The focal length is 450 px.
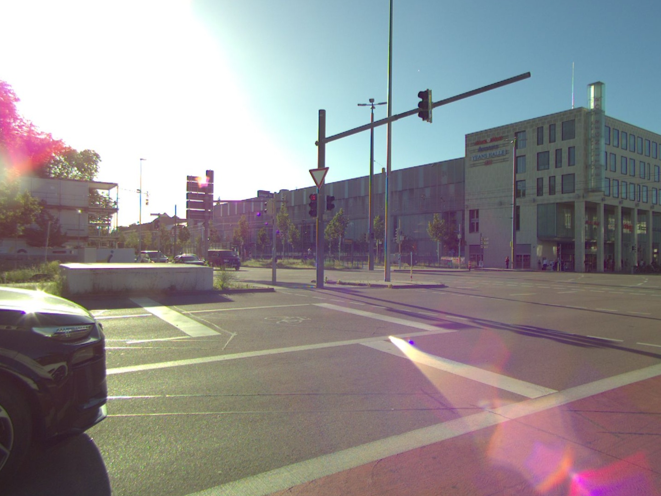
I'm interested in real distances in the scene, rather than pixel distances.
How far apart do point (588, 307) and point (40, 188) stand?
46005 millimetres

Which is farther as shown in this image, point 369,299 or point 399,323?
point 369,299

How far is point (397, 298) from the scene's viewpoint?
42.3ft

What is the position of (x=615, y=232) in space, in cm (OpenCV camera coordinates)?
(4113, -221, 6871)

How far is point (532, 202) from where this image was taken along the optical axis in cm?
6700

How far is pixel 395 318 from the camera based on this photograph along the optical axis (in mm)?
9156

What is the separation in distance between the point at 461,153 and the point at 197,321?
74017 millimetres

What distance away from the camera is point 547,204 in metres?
65.5

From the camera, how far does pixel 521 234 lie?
6819 centimetres

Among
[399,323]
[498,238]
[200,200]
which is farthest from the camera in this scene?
[498,238]

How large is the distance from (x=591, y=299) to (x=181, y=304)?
38.9 ft

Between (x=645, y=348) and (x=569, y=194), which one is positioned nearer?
(x=645, y=348)

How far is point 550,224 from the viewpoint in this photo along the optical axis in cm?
6538

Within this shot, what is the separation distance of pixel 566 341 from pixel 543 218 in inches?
2527

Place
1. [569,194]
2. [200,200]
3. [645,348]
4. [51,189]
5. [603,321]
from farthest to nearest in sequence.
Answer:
1. [569,194]
2. [51,189]
3. [200,200]
4. [603,321]
5. [645,348]

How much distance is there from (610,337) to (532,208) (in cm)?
6424

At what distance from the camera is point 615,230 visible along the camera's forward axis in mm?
68685

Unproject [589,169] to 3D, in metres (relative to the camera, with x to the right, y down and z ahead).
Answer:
(33.98, -10.03, 62.17)

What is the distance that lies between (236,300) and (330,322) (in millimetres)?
3436

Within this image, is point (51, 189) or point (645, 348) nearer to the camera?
point (645, 348)

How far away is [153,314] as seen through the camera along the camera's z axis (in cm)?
874

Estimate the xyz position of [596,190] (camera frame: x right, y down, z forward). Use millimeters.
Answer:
(36761, -7629, 65541)

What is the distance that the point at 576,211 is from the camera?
62624 millimetres
